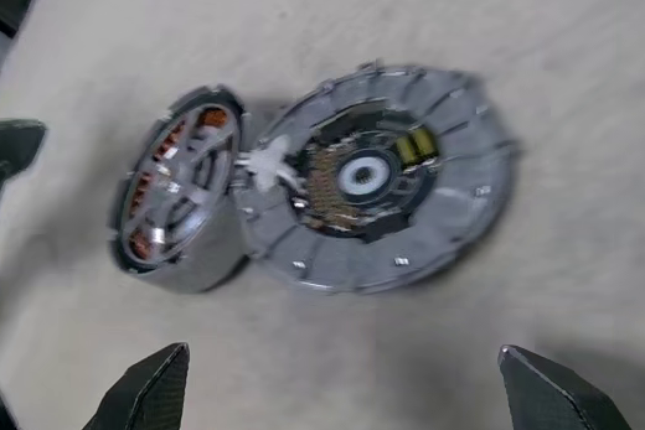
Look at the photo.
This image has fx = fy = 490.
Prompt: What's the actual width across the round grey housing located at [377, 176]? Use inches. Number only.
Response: 3.4

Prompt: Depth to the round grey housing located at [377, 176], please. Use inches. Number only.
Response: 6.0

